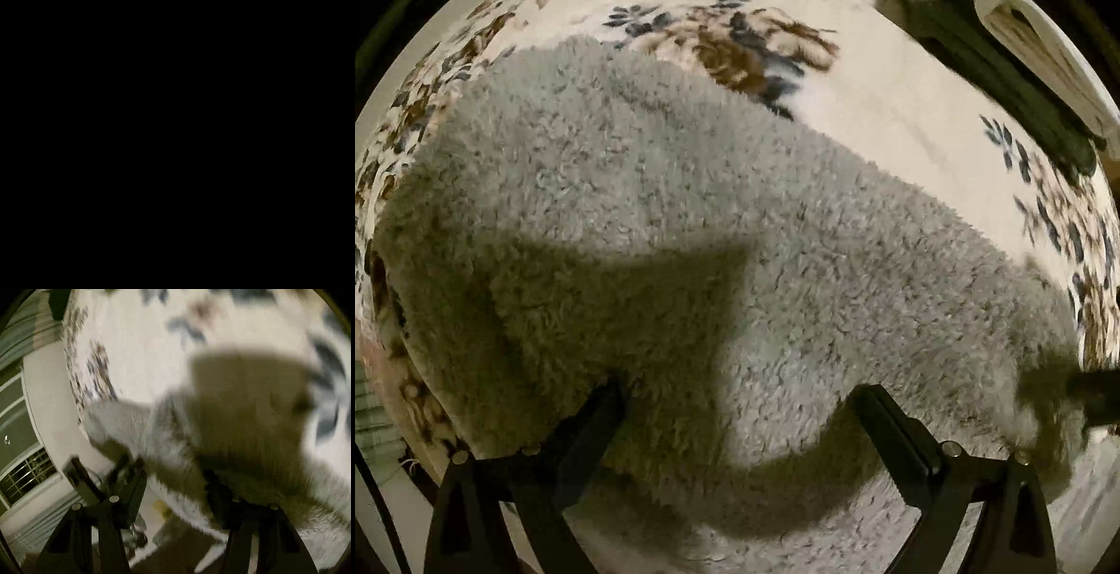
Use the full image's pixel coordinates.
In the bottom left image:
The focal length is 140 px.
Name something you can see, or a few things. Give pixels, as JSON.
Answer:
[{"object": "striped curtain", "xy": [22, 332]}, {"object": "barred window", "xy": [20, 420]}, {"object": "pants", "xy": [241, 420]}]

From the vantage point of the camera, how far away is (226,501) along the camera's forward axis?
71 mm
